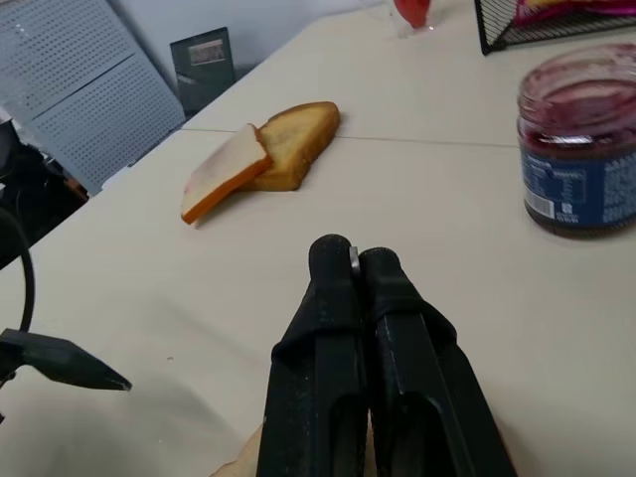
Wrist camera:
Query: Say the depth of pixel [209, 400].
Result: 235 millimeters.
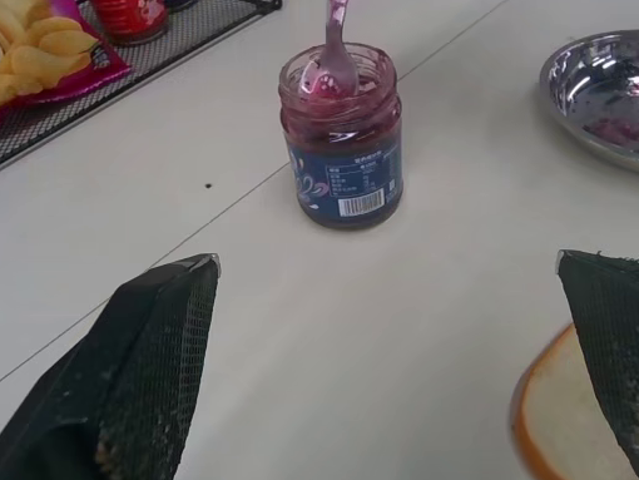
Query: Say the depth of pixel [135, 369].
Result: 66 millimeters.
